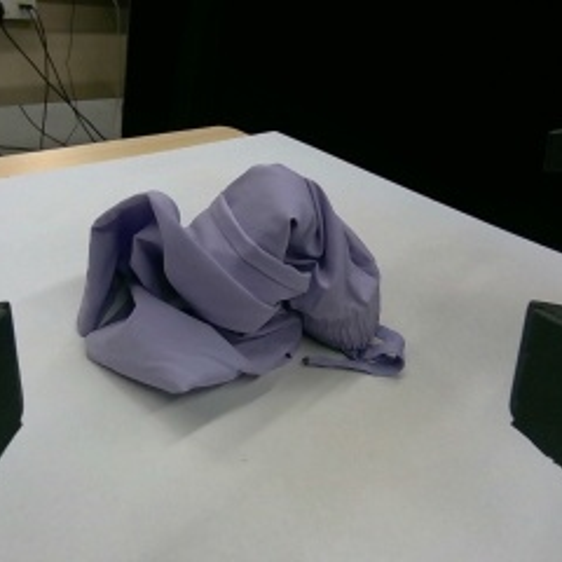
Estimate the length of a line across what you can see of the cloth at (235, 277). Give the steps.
Physical size ~ 17.5 cm
Opposite edges: (86, 292), (375, 264)
Size in the image = sqrt((375 - 86)**2 + (292 - 264)**2) = 290 px
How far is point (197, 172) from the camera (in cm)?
56.1
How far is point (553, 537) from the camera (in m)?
0.246
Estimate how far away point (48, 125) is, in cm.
179.0
